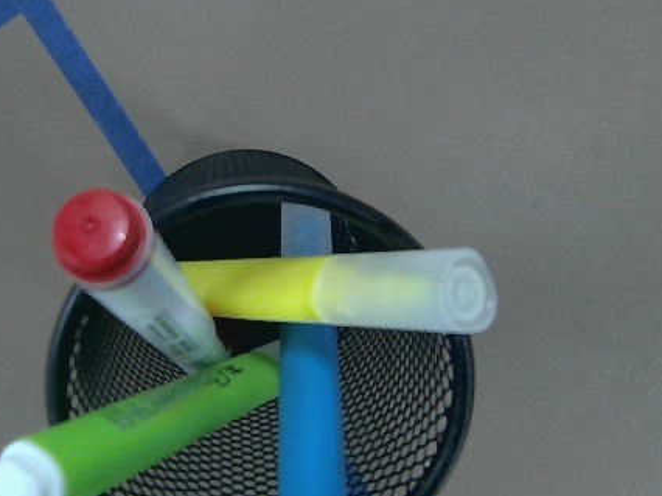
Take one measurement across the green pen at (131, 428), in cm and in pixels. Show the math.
Physical size ≈ 1.2 cm
Edges: (118, 401), (150, 465)
Size in the image = √((150 - 118)² + (465 - 401)²) = 72 px
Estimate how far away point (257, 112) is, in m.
0.23
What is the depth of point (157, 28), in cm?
22.7
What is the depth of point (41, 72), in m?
0.23
